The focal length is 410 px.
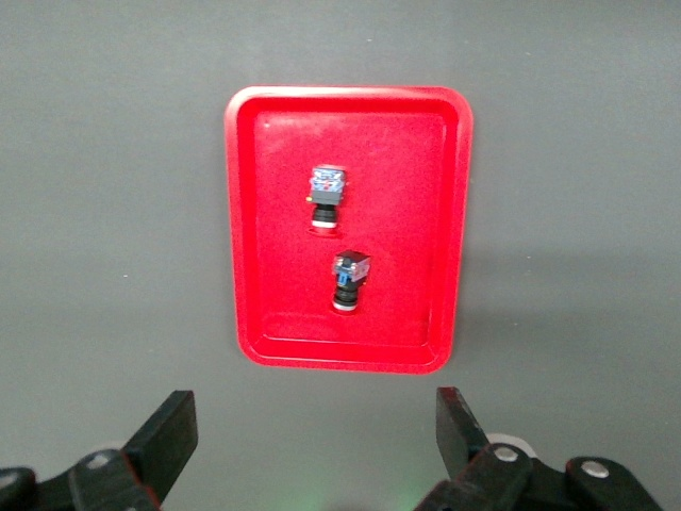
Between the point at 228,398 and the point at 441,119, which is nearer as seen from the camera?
the point at 441,119

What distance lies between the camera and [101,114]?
0.48 m

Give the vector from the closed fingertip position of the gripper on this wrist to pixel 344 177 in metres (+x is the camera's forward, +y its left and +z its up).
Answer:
(0.300, -0.011, 0.155)

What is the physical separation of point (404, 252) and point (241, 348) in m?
0.25

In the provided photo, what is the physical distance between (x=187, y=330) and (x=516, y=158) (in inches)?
18.18

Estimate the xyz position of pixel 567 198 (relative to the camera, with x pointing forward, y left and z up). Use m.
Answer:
(0.465, -0.254, 0.070)

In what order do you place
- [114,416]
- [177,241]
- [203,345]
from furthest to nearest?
[114,416], [203,345], [177,241]

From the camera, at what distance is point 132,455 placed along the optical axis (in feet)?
0.37

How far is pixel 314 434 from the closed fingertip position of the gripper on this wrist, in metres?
0.45

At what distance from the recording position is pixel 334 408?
22.14 inches

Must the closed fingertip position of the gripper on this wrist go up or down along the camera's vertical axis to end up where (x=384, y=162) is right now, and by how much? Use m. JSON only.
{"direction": "up", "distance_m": 0.174}

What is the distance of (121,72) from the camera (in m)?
0.47

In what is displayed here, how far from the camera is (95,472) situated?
10.1 cm

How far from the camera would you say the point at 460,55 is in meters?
0.44

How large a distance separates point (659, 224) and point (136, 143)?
61.4cm

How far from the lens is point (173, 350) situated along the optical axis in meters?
0.56

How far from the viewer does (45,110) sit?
1.602 ft

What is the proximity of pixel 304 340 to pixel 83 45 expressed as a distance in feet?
1.42

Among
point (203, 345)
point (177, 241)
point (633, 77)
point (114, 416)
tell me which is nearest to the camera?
point (633, 77)

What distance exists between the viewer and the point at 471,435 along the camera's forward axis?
117 millimetres

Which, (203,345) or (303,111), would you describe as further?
(203,345)

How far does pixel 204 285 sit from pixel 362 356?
0.22m

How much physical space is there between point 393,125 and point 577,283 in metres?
0.29

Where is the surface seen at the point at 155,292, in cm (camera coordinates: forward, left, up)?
(53.9, 24.7, -4.2)

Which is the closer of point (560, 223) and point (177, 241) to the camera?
point (560, 223)

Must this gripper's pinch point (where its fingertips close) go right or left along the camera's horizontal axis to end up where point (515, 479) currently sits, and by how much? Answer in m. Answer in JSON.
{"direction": "right", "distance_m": 0.050}

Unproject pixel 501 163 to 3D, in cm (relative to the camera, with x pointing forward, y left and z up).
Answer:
(46.2, -17.7, 10.9)
